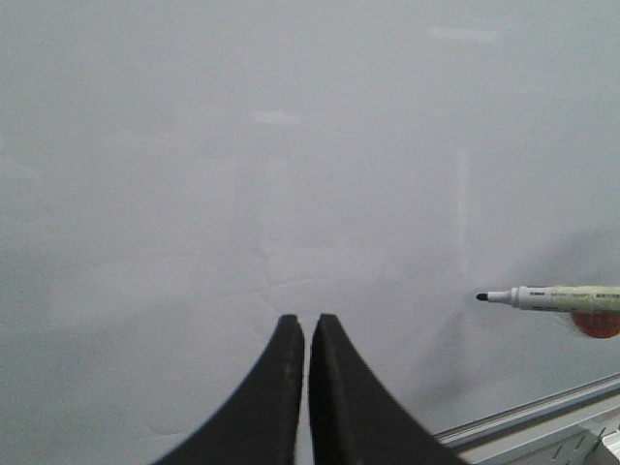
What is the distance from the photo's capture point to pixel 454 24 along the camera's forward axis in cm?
21.9

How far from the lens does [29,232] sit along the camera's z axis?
180mm

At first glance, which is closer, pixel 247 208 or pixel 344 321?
pixel 247 208

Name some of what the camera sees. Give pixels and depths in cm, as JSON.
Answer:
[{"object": "marker", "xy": [552, 297], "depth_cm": 32.9}]

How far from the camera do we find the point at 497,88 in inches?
9.71

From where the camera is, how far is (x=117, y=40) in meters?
0.16

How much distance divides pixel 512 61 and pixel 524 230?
0.12 metres

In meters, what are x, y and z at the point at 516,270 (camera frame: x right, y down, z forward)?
(0.140, 0.039, 0.326)

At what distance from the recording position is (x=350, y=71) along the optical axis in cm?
20.6

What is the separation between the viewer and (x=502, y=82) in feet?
0.81

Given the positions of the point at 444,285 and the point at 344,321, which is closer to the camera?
the point at 344,321

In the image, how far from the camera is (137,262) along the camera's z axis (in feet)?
0.67

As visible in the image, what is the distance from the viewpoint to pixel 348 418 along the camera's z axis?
72 mm

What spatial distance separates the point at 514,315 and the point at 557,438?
231 mm

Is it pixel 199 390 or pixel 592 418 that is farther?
pixel 592 418

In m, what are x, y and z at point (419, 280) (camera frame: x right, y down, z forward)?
(0.066, 0.040, 0.287)

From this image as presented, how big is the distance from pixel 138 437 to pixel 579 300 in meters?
0.28

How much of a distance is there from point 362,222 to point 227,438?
18.7cm
